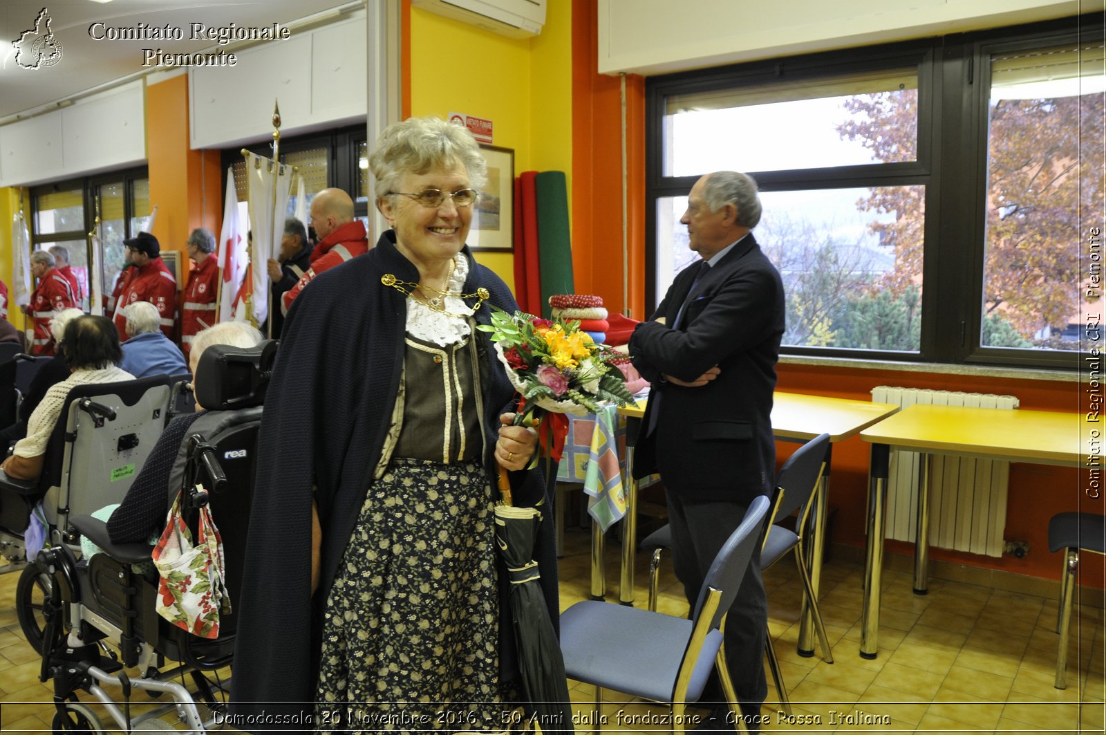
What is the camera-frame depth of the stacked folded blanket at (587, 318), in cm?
348.4
